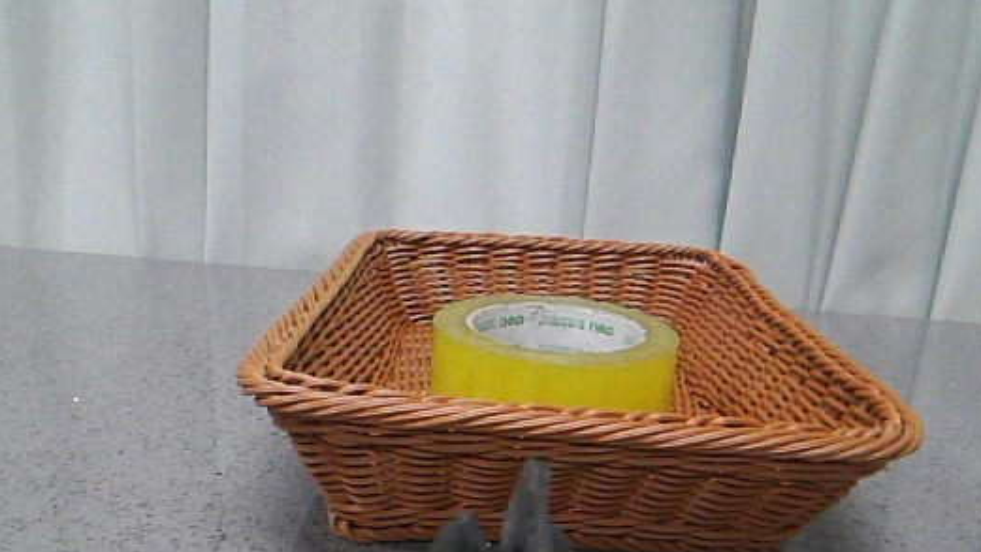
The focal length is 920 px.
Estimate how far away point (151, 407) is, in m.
0.47
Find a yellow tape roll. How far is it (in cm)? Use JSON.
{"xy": [607, 362], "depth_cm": 37.1}
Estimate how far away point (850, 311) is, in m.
0.80
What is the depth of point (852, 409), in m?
0.36
